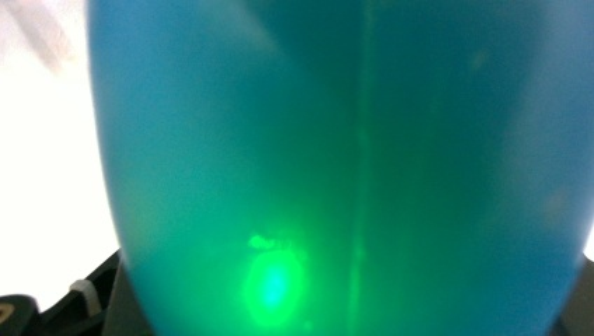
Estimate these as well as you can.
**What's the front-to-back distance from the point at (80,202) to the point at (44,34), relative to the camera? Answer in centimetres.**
I'd say 5.8 cm.

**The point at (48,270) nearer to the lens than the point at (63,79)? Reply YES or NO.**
YES.

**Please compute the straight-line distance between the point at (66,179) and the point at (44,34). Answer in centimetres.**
Somewhere around 14.2 cm.

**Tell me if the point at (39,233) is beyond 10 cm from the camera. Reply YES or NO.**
YES.

